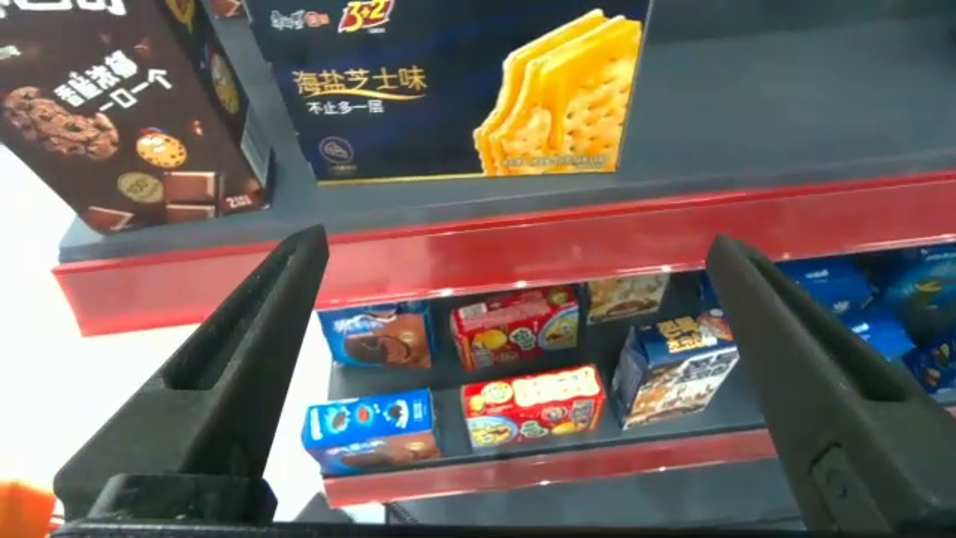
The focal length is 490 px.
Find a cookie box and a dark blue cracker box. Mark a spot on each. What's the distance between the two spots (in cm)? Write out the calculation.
Cookie box: at (369, 432), depth ≈ 48.7 cm
Dark blue cracker box: at (377, 335), depth ≈ 57.9 cm
Difference across the image ≈ 8.7 cm
Depth difference = 57.9 - 48.7 = 9.2 cm
Distance = √(difference across the image² + depth difference²) = √(8.7² + 9.2²) = 12.7 cm
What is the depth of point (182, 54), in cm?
18.5
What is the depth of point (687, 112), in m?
0.276
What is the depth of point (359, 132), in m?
0.233
